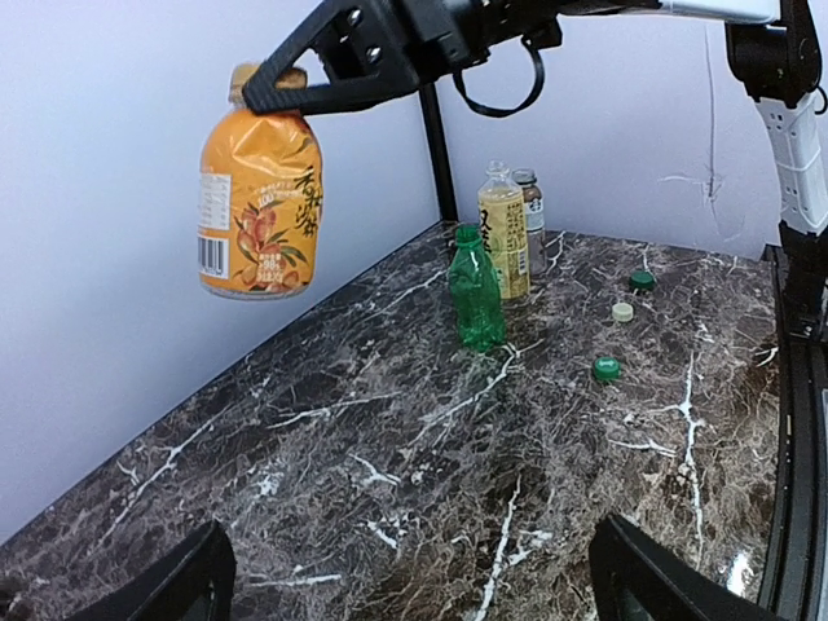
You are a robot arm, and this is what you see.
Placing cropped thumbnails of the green cap located at x=608, y=369 and the green bottle located at x=472, y=278 side by side in their original left-to-right order, which would be at the right end, the green bottle located at x=472, y=278 or the green cap located at x=608, y=369?
the green cap
If the orange bottle located at x=260, y=161 were packed so it is in the same image column as the green bottle located at x=472, y=278, would that mean pushing it left?
no
If you swept your gaze across the photo from one side edge to the other, which edge, right or left, should you start from to reach the orange bottle located at x=260, y=161 as late as possible?
right
If the photo were a map with north at the top, would the orange bottle located at x=260, y=161 be south of the green bottle located at x=472, y=278?
no
In a re-render with exponential distance fog, which would show stronger contrast, the orange bottle located at x=260, y=161 or the green cap located at x=608, y=369?
the orange bottle
Which would a tape measure from the camera show a smaller reading for, the orange bottle located at x=260, y=161 or the green cap located at x=608, y=369?
the orange bottle
